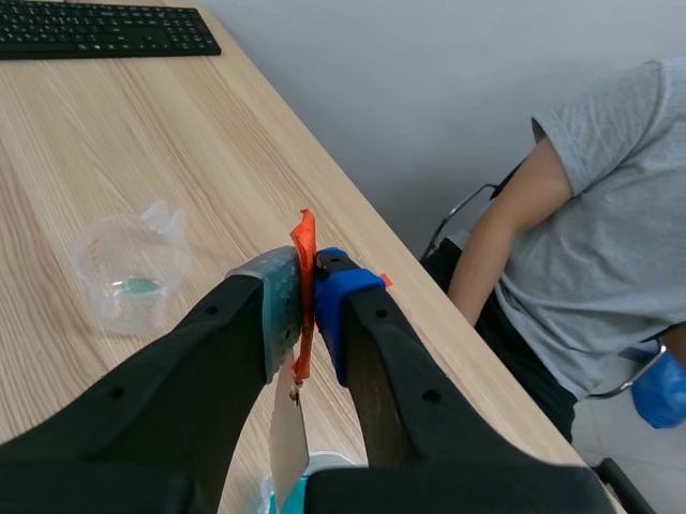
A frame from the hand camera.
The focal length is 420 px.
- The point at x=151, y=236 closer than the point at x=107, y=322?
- no
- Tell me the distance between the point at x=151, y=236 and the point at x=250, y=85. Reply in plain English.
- Approximately 34.9 cm.
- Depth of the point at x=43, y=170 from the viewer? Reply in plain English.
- About 47.4 cm.
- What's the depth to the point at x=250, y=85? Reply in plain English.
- 69.6 cm or so.
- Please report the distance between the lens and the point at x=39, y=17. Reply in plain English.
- The point at x=39, y=17 sits about 58.6 cm away.
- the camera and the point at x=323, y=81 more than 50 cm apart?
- yes
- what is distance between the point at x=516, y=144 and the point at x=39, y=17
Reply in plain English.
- approx 89.4 cm
